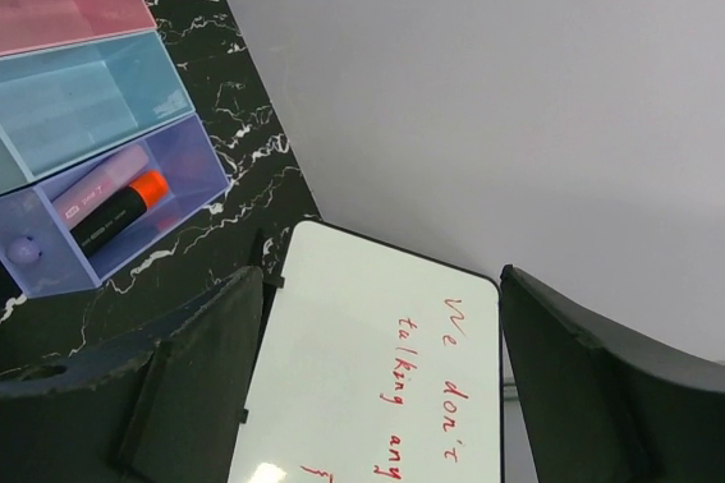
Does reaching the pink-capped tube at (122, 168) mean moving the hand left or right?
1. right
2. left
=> 2
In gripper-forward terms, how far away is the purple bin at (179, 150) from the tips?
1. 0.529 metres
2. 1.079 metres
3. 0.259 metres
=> 3
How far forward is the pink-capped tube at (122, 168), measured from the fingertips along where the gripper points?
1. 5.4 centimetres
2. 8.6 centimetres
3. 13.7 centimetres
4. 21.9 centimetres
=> 4
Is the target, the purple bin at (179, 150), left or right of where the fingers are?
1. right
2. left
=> 2
